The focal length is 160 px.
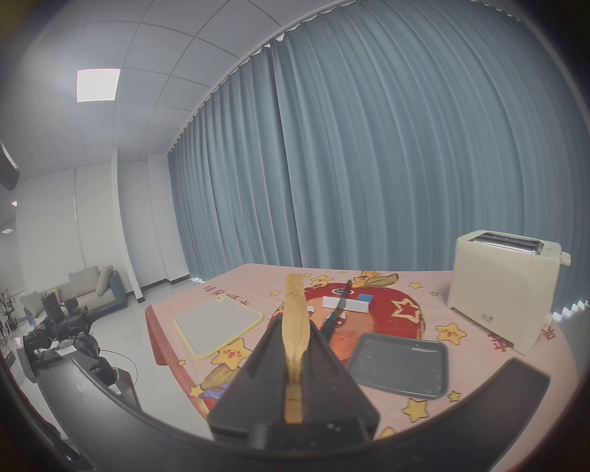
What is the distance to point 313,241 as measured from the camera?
47.97 inches

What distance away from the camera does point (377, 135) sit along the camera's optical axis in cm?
80.5

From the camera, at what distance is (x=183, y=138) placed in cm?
215.3

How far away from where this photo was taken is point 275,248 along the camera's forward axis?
142.2 centimetres

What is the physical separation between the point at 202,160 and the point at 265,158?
1.248 metres

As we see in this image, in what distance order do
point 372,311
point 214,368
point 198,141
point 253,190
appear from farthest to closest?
point 198,141, point 253,190, point 372,311, point 214,368

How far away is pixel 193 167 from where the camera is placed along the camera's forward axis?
81.14 inches

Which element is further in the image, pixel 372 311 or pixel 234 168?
pixel 234 168

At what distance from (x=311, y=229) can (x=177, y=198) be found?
9.499 ft

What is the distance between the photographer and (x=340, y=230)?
1.122 m

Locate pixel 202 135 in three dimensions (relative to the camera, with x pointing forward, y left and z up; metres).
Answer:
(1.801, 1.298, 1.407)

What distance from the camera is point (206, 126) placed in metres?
1.707

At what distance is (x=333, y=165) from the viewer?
1.031m

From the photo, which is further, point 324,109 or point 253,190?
point 253,190

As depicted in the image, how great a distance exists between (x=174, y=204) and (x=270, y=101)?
2.896m

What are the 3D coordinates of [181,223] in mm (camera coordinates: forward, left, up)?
(2746, 2255, 251)

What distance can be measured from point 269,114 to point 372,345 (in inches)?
62.26

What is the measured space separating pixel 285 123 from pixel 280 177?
435mm

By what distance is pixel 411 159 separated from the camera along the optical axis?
73.8 centimetres

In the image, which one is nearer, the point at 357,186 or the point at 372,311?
the point at 372,311

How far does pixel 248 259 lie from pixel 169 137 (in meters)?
2.840

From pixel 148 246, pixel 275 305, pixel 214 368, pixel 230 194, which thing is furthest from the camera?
pixel 148 246

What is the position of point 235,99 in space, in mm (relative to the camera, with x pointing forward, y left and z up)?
(1355, 658, 1495)
